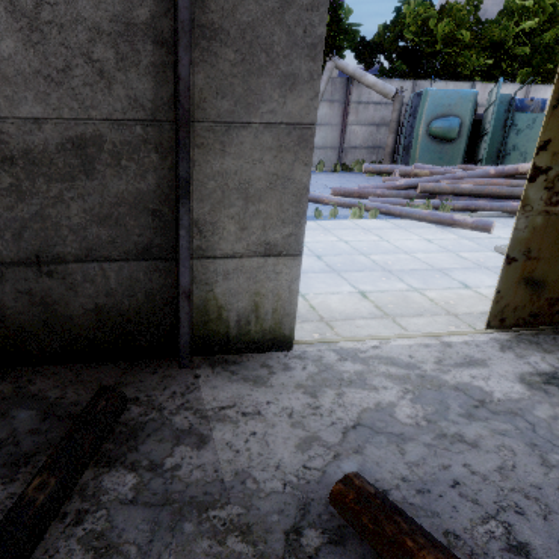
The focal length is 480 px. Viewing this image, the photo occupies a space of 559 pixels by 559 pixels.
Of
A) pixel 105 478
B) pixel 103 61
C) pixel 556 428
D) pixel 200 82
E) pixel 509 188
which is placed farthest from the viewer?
pixel 509 188

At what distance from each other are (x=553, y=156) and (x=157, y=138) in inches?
179

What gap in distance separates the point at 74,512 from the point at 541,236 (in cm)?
611

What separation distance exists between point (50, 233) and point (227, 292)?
6.27 feet

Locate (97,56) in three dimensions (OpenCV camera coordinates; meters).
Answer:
(-1.59, -1.91, 4.18)

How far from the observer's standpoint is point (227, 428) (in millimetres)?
4268

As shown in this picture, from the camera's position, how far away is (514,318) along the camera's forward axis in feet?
22.5

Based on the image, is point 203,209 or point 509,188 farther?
point 509,188

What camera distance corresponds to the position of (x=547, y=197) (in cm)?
632

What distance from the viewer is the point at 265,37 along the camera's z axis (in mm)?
4558

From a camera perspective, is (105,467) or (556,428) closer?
(105,467)

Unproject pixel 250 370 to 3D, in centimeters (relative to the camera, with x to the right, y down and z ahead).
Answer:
(-35, 102, 527)

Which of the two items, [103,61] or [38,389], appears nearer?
[103,61]

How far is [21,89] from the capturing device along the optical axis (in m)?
4.08

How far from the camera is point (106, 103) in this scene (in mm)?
4321

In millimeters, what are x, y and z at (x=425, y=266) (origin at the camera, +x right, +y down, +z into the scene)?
(2704, -192, 9729)

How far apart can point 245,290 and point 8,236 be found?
2.47m

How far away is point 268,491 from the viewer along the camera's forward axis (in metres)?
3.59

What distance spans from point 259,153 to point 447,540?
3.66 metres

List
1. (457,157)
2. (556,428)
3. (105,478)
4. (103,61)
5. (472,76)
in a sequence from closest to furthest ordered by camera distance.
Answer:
(105,478) → (103,61) → (556,428) → (457,157) → (472,76)

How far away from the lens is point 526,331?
691cm

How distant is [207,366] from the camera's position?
5.27 meters

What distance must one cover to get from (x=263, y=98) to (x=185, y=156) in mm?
950
